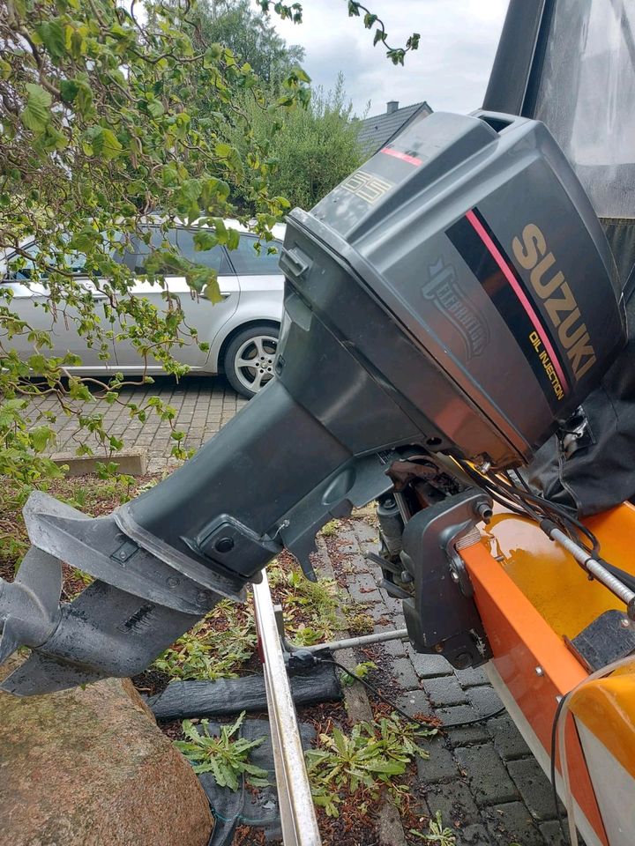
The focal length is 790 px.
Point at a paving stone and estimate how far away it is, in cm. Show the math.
Location: (486, 774)
Opposite edges: (466, 746), (506, 801)
Size in the image = √((506 - 466)² + (801 - 746)²) = 68 px
Real size ≈ 16.4 cm
Depth = focal length · real size / size in the image = 790 · 16.4 / 68 = 190.5 cm
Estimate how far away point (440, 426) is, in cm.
143.6
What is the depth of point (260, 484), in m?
1.480
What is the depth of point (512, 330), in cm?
141.5
